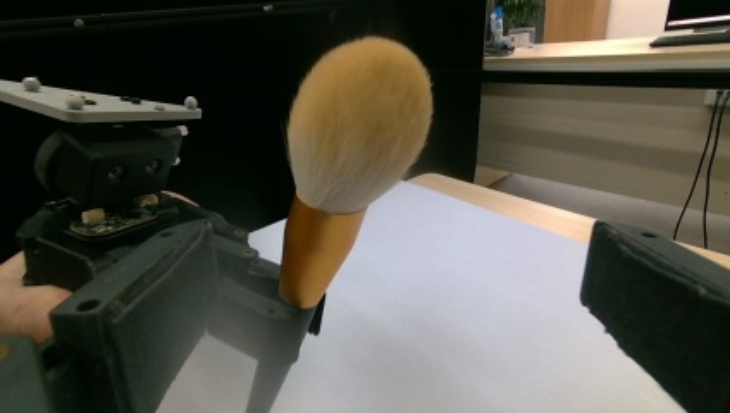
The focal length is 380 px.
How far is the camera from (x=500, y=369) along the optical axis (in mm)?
281

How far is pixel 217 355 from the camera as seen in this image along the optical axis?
0.328 meters

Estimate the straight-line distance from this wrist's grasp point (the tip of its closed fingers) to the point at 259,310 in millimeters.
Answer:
61

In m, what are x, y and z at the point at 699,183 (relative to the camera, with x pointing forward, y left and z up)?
(1.169, -1.056, 0.071)

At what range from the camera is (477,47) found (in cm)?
126.9

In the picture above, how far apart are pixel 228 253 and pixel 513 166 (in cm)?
164.1

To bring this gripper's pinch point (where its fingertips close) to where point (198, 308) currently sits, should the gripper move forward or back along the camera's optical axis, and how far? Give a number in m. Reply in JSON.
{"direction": "back", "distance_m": 0.032}

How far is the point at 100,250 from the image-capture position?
15.3 centimetres

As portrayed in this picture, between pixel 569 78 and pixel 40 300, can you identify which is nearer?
pixel 40 300

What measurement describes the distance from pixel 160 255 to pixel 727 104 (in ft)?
4.863

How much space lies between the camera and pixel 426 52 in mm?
1416

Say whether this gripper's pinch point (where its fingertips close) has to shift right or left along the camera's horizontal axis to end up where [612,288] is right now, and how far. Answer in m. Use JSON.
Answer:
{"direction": "right", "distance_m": 0.045}

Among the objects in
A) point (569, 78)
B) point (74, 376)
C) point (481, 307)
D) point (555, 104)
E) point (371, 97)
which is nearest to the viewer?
point (74, 376)

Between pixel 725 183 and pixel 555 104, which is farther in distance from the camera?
pixel 555 104

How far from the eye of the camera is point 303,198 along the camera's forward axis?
0.122 m

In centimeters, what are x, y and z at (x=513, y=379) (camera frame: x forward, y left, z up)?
(27.2, -10.9, -12.7)

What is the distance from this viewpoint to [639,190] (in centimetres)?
130.5

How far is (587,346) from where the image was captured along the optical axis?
29.0 cm

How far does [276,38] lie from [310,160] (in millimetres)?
1317

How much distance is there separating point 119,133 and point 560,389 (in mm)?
310

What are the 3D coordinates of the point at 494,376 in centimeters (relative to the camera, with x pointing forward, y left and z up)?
(27.7, -9.7, -12.7)

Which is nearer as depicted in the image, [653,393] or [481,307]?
[653,393]

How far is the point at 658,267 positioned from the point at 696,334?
1.2 centimetres

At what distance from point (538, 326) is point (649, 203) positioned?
131.3 centimetres

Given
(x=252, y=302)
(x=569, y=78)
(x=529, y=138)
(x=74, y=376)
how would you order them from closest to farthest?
(x=74, y=376) < (x=252, y=302) < (x=569, y=78) < (x=529, y=138)

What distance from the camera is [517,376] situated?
275mm

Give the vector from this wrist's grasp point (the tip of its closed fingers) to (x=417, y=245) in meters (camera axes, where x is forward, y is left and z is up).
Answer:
(0.339, -0.055, -0.041)
